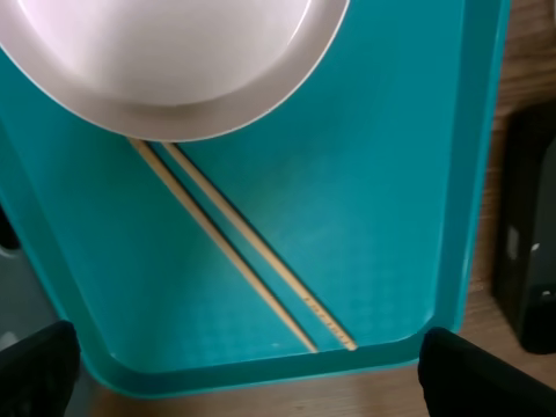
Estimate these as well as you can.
checking depth order, the point at (177,134) or the point at (174,311) nearer the camera?
a. the point at (174,311)
b. the point at (177,134)
b.
Depth reading at the point at (393,320)?
a. 1498 mm
b. 316 mm
c. 688 mm
b.
Depth of the point at (204,219) from the viewer?
a. 68 mm
b. 132 mm
c. 503 mm
d. 258 mm
d.
